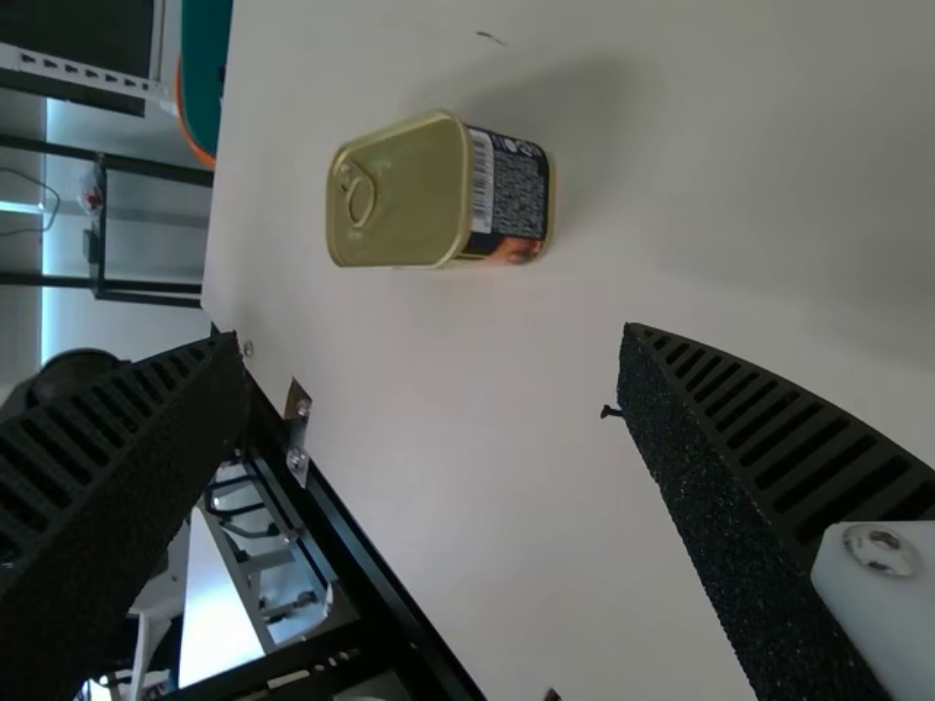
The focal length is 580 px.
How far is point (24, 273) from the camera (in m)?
2.24
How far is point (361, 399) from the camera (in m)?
0.35
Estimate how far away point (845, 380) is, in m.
0.16
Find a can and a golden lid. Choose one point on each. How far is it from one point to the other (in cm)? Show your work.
Can: pixel (433, 190), depth ≈ 21.5 cm
Golden lid: pixel (398, 181), depth ≈ 23.2 cm
Gap across the image ≈ 1.7 cm
Depth gap = 23.2 - 21.5 = 1.7 cm
Straight-line distance = √(gap across the image² + depth gap²) = √(1.7² + 1.7²) = 2.4 cm
